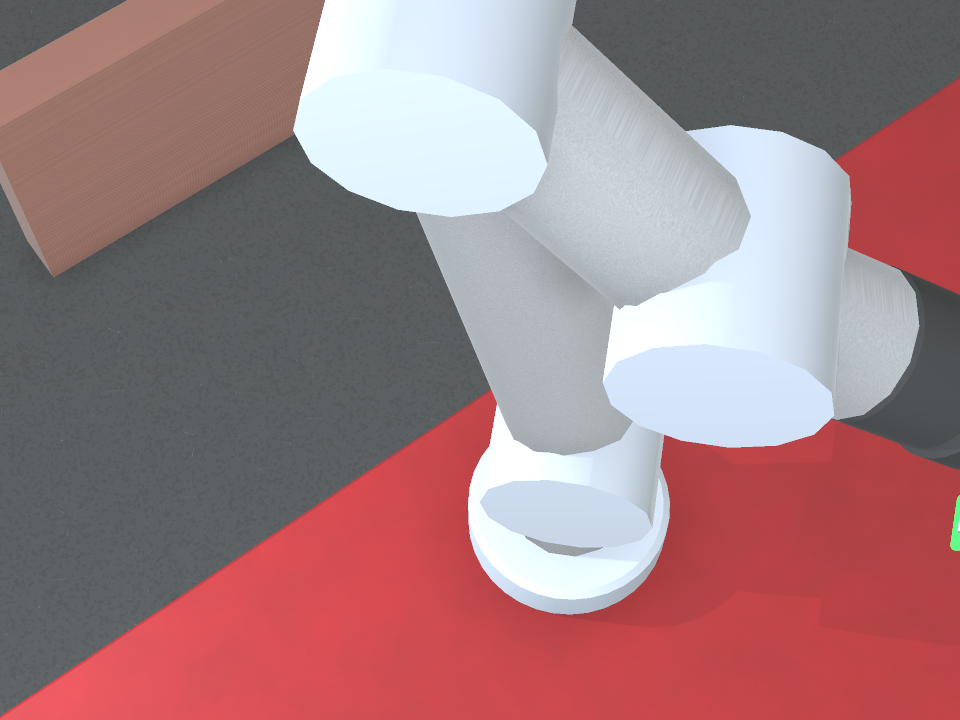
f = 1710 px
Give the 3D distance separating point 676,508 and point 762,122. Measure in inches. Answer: 52.4 inches
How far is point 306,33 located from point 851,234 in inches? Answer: 44.6 inches
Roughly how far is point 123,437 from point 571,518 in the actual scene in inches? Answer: 50.1 inches
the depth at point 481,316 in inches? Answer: 28.4 inches
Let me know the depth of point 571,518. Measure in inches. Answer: 34.3 inches
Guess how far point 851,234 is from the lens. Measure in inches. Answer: 43.1 inches
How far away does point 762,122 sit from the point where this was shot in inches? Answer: 88.7 inches
